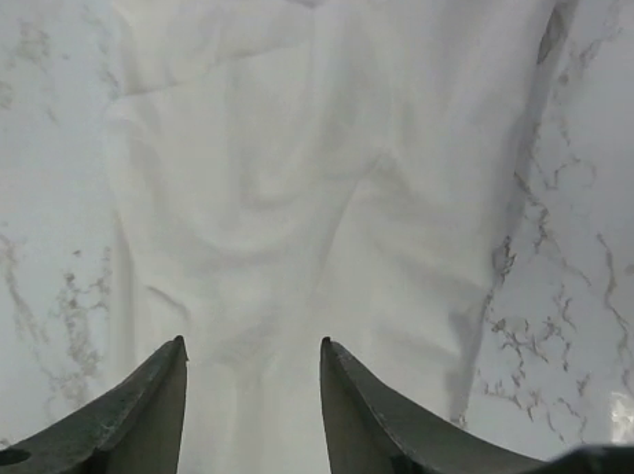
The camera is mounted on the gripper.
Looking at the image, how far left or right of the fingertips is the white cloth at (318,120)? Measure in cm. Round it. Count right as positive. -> 3
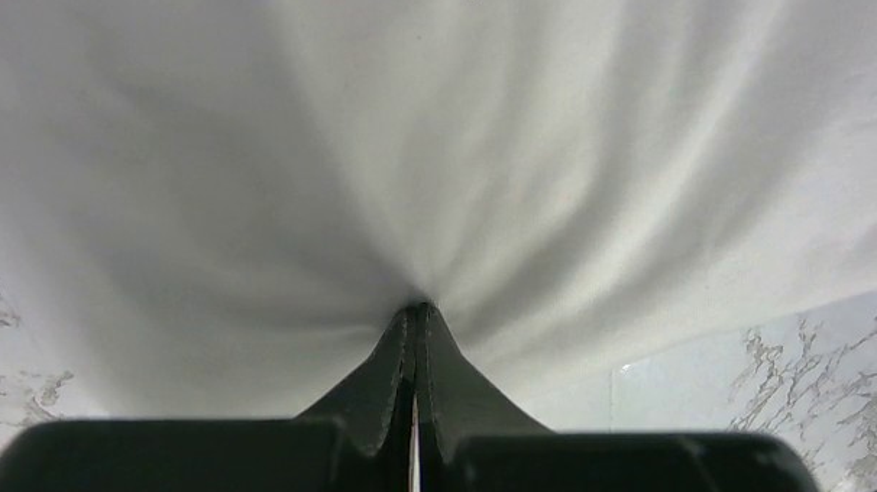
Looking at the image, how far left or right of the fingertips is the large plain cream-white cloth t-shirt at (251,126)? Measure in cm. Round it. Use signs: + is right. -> -3
